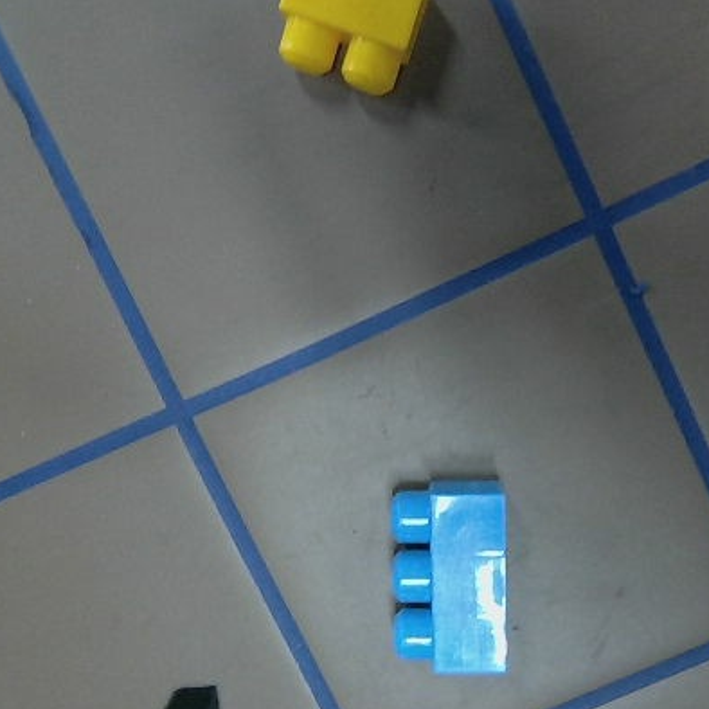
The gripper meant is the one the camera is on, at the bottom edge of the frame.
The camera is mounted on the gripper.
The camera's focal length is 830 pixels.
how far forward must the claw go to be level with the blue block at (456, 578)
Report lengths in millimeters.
Roughly 250 mm.
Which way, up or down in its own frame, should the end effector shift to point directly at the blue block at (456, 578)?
You'd move down.
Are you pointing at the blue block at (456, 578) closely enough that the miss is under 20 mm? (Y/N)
N
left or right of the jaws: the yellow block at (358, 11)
Pretty sure it's left.
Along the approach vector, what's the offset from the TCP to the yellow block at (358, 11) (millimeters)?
Approximately 250 mm.
